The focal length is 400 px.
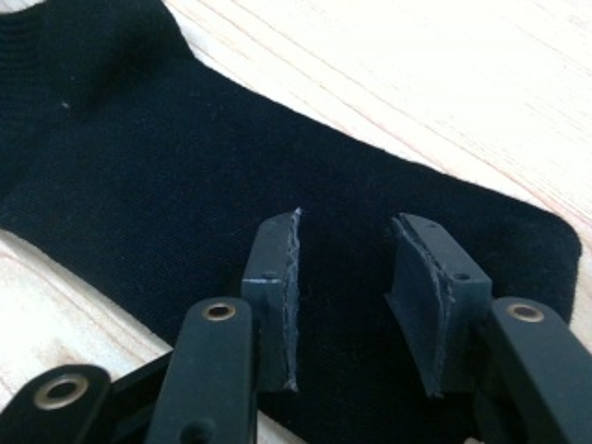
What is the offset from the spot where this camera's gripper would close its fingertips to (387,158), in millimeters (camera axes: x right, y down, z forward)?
(15, -26, 11)

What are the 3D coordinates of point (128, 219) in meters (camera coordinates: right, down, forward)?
(-0.042, -0.001, 0.102)

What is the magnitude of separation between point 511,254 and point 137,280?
0.09 m

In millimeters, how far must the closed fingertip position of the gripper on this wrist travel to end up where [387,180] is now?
23

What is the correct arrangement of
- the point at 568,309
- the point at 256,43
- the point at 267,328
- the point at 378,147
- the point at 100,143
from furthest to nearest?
the point at 256,43
the point at 378,147
the point at 100,143
the point at 568,309
the point at 267,328

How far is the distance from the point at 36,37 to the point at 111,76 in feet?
0.10

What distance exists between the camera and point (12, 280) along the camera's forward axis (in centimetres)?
11.6

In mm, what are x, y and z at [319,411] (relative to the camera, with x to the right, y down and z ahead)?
(5, 40, 83)

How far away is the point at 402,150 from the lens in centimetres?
14.0

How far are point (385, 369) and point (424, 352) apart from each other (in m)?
0.01

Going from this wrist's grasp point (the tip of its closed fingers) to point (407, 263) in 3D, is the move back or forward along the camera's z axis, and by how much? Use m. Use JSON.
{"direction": "back", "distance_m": 0.023}

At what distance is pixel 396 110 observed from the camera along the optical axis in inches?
5.88

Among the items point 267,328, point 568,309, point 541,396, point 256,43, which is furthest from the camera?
point 256,43

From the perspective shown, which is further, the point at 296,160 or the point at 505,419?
the point at 296,160

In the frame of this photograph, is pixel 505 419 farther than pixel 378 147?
No

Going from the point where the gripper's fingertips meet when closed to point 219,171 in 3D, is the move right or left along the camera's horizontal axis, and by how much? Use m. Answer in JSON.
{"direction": "left", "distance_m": 0.035}

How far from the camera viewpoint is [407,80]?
0.514ft

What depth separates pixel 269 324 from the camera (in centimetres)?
7.2

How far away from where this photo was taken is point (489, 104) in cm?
15.2

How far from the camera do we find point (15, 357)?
0.11m

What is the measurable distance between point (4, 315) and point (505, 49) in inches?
8.01

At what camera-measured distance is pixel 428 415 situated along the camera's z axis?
82mm

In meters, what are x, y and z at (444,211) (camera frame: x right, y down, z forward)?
(0.041, -0.003, 0.109)

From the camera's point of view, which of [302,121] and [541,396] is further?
[302,121]

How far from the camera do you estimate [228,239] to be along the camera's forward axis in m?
0.10

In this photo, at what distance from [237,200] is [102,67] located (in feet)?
0.22

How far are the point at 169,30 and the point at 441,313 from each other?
133 millimetres
